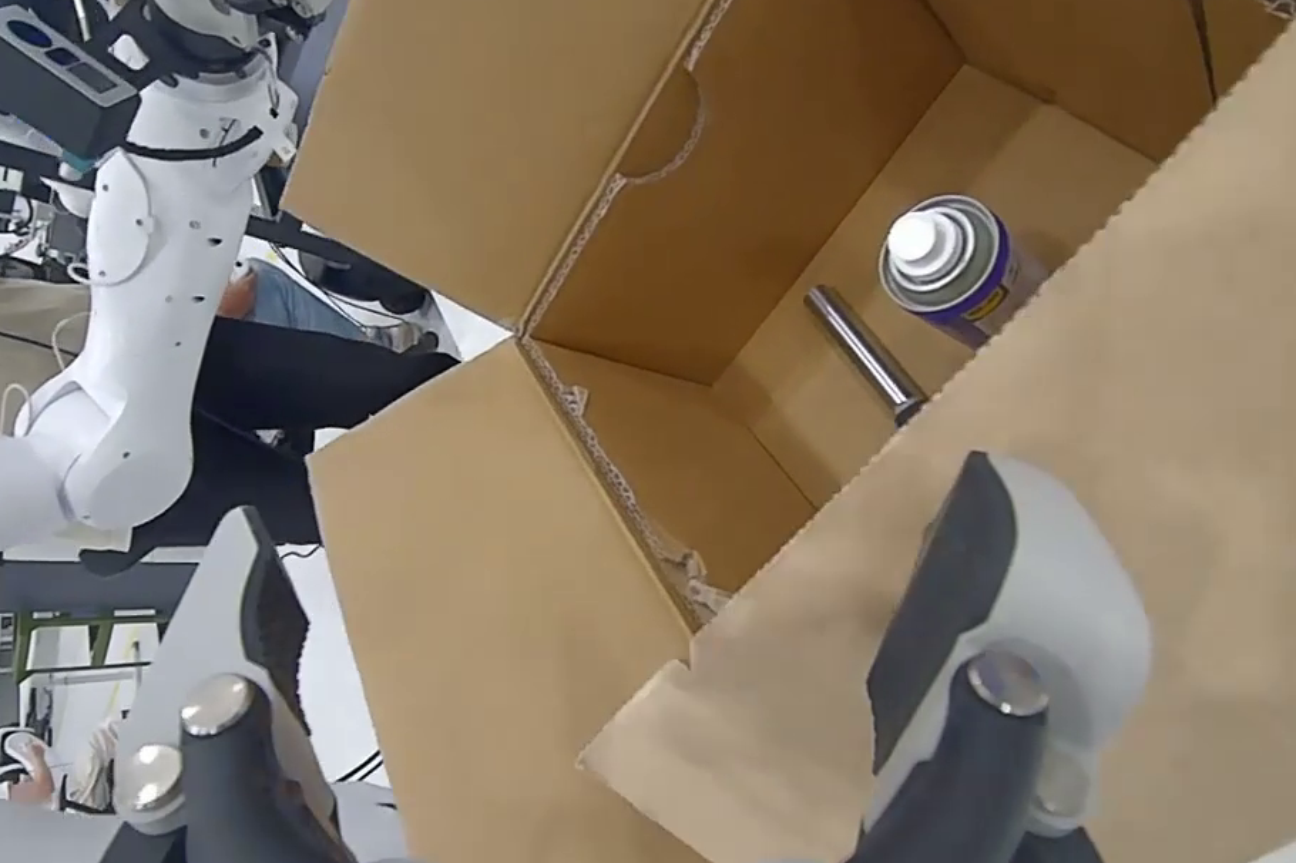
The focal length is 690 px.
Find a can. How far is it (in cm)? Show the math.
Location: (950, 261)
Edge pixels: (912, 312), (999, 220)
Span in pixels = sqrt((999 - 912)**2 + (312 - 220)**2) = 127 px
Physical span ~ 4.3 cm
Depth = focal length * physical span / span in pixels = 690 * 4.3 / 127 = 23.4 cm
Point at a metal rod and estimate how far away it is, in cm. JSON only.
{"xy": [887, 376], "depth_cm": 35.2}
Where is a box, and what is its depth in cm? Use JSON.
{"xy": [652, 53], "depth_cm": 28.4}
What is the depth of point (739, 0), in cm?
27.7
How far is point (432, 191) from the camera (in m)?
0.307
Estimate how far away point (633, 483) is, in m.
0.286
